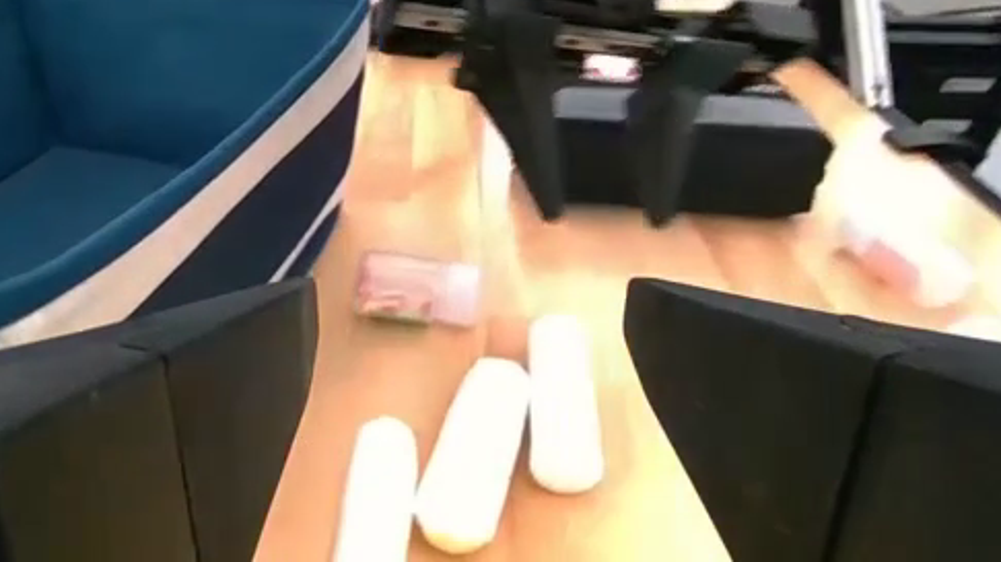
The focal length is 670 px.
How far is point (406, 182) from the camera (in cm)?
45.7
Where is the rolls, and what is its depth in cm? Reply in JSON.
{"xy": [472, 427], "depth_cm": 26.7}
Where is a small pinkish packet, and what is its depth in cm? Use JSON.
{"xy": [417, 293], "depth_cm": 33.6}
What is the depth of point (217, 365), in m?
0.070
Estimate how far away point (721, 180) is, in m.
0.407
